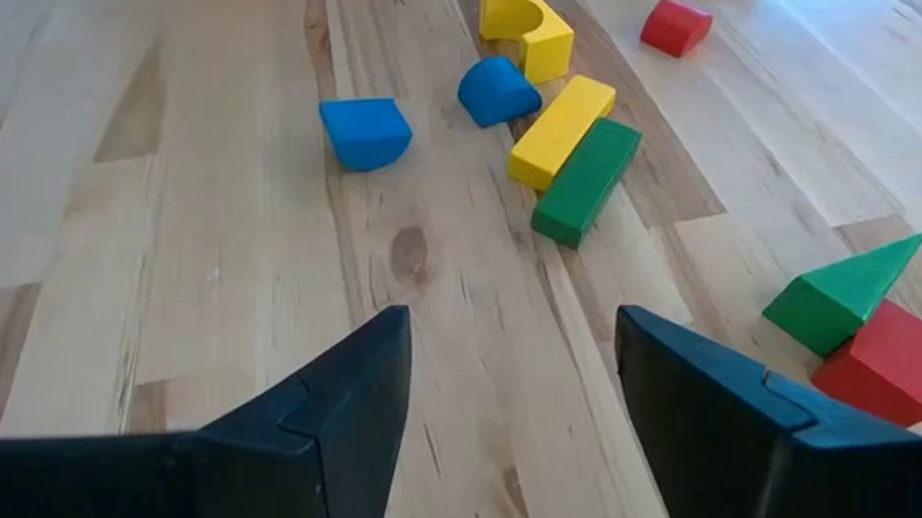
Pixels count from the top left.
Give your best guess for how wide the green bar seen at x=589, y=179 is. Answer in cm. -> Just about 2.5 centimetres.
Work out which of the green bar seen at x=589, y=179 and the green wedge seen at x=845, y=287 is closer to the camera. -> The green wedge, by the look of it.
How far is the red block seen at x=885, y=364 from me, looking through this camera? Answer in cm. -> The camera is 18.3 centimetres from the red block seen at x=885, y=364.
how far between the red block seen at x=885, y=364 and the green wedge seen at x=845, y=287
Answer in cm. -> It comes to 2.9 centimetres.
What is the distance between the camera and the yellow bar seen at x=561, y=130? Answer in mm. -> The depth is 267 millimetres.
